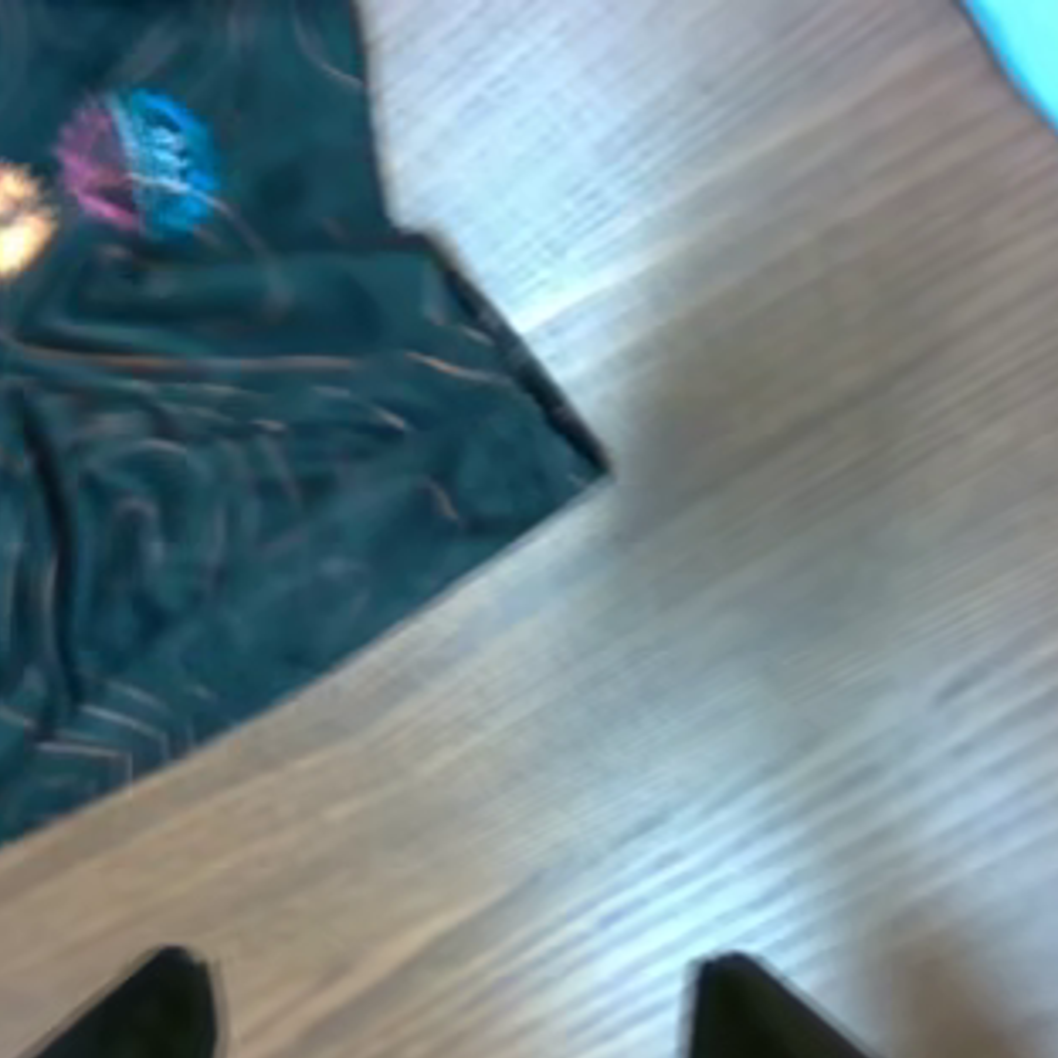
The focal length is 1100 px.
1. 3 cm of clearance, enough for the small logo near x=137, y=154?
No.
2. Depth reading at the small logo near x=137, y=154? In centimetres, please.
Roughly 31.9 cm.
